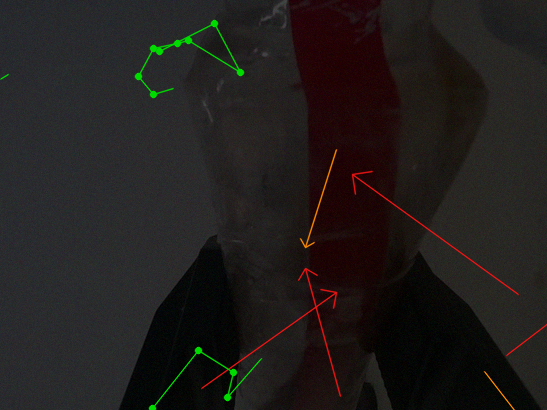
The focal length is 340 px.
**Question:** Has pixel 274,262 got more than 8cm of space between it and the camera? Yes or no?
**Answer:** no

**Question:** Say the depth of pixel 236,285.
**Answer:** approx. 6.8cm

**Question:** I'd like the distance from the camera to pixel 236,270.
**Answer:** approx. 6.6cm

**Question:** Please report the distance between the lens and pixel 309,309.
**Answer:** approx. 6.3cm

